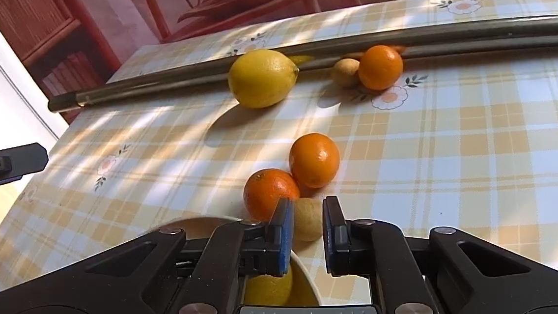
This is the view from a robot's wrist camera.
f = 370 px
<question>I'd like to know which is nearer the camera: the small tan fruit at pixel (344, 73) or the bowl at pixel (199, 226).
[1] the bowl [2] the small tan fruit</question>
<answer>1</answer>
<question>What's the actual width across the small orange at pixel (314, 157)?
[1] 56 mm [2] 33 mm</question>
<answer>2</answer>
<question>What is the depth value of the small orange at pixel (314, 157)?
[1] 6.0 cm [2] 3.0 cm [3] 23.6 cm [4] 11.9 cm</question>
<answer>3</answer>
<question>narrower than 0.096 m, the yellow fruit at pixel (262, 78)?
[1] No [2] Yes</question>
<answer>2</answer>
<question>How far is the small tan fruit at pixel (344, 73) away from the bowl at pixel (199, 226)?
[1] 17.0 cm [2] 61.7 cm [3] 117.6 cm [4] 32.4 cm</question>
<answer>1</answer>
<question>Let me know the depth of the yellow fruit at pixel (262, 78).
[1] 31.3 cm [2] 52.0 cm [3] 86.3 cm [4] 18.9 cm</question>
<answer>1</answer>
